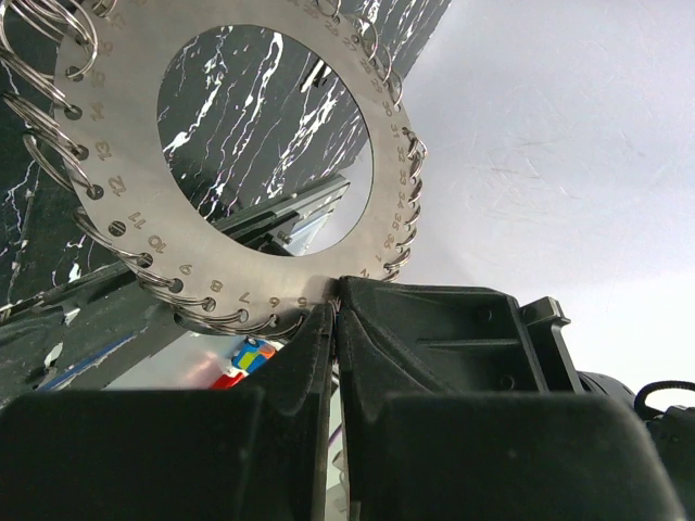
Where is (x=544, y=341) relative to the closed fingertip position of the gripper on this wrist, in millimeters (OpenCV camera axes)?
(93, 16, 39)

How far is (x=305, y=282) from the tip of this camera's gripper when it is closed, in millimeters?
18

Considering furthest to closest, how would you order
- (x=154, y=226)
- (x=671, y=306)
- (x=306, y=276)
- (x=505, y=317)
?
(x=671, y=306) > (x=505, y=317) > (x=306, y=276) > (x=154, y=226)

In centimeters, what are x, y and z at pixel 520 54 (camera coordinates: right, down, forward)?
(23.7, -27.4, 55.2)

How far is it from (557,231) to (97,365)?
1.933 feet

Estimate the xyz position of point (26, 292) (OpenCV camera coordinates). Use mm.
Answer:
(-141, 13, 189)

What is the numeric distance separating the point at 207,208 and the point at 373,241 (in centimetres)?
16.3

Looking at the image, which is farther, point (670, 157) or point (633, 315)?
point (633, 315)

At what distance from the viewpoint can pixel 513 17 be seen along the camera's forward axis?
541mm

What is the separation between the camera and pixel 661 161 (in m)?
0.55

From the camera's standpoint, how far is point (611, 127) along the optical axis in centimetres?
54.9

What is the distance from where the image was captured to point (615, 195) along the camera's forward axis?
0.57 meters

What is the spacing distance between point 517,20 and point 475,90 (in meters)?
0.10

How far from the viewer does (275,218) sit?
457 mm

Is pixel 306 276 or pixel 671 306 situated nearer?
pixel 306 276

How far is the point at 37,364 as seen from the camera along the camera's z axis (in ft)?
0.79

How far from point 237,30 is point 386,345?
0.566 ft

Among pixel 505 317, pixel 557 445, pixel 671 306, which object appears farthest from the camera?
pixel 671 306

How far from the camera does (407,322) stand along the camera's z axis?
162 mm

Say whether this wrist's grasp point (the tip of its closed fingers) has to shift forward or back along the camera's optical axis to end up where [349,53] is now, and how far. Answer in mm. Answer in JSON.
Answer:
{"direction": "forward", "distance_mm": 39}

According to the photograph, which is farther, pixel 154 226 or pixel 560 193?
pixel 560 193

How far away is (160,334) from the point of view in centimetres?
38.0

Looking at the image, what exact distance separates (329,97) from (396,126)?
190mm

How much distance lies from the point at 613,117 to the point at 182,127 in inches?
22.00

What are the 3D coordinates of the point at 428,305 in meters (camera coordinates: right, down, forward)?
(0.036, 0.017, 0.174)

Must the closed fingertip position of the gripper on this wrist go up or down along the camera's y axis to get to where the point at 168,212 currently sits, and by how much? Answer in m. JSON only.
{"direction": "up", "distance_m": 0.035}

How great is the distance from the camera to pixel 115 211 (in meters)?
0.13
